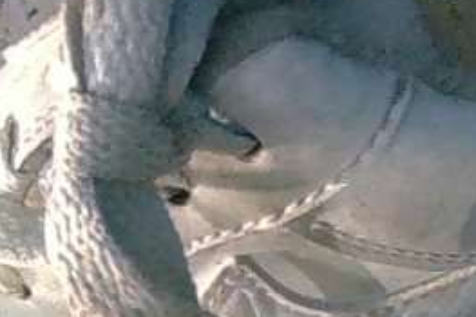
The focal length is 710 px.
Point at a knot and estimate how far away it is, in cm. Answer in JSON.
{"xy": [113, 140], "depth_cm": 6.6}
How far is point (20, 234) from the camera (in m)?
0.087
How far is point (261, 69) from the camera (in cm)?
7.3
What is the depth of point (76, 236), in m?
0.066
